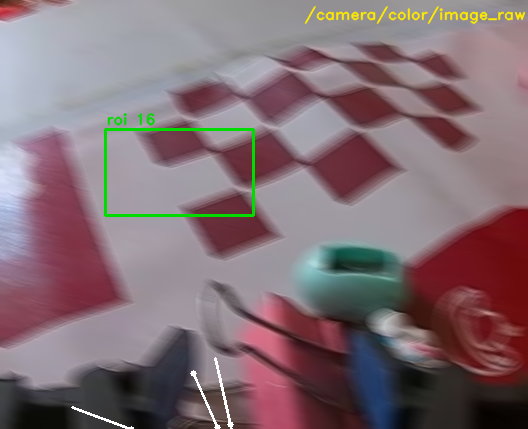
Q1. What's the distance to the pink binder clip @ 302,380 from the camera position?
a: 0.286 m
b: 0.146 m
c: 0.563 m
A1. b

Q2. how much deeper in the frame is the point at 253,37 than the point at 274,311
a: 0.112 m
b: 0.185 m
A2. b

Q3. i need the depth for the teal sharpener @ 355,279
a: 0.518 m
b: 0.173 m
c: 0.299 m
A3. b

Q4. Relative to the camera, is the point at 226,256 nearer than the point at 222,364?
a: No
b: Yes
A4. a

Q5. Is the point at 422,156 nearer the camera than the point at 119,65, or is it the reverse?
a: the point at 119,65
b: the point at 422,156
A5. b

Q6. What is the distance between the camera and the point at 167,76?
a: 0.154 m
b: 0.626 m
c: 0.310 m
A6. c

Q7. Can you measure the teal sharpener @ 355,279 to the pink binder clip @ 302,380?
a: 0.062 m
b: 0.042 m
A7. b

